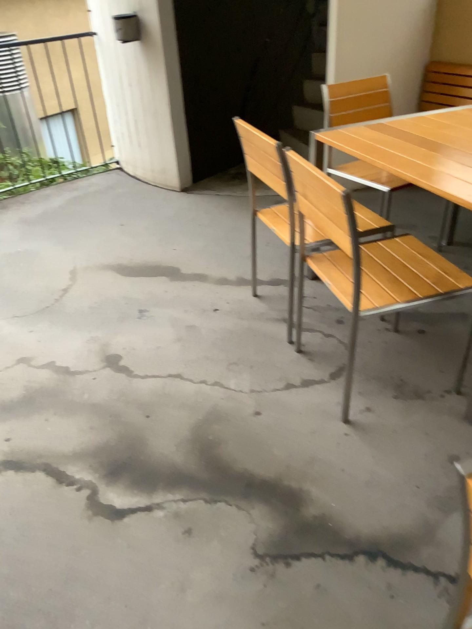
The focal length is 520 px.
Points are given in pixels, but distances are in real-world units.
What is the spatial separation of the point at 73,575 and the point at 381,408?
1.13m

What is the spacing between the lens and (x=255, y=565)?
4.61 ft

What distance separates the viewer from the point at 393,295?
5.53ft

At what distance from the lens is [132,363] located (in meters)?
2.17

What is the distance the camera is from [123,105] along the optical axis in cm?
413

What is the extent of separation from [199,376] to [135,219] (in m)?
1.74

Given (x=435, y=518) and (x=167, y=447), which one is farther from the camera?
(x=167, y=447)

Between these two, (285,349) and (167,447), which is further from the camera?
(285,349)

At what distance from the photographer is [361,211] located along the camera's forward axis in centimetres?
187

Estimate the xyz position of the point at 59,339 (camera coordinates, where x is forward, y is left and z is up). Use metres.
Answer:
(2.36, 0.80, -0.14)

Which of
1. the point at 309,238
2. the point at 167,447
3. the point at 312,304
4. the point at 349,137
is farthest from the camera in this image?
the point at 312,304

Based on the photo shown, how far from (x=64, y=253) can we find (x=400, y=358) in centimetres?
205

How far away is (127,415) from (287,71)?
352 centimetres

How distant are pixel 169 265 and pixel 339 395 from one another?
1.36 metres

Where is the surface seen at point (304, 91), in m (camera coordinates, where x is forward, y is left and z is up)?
(4.46, -0.60, 1.85)

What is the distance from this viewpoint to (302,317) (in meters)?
2.33

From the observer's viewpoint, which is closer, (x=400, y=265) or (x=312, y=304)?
(x=400, y=265)

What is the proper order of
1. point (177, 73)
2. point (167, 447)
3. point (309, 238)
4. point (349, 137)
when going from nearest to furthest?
1. point (167, 447)
2. point (309, 238)
3. point (349, 137)
4. point (177, 73)

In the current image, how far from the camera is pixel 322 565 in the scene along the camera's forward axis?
1.40 meters

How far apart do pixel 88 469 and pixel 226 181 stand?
9.24 feet

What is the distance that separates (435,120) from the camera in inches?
92.9

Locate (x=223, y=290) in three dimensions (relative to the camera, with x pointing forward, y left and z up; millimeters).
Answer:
(2656, 57, 90)

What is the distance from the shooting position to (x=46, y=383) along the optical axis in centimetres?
210
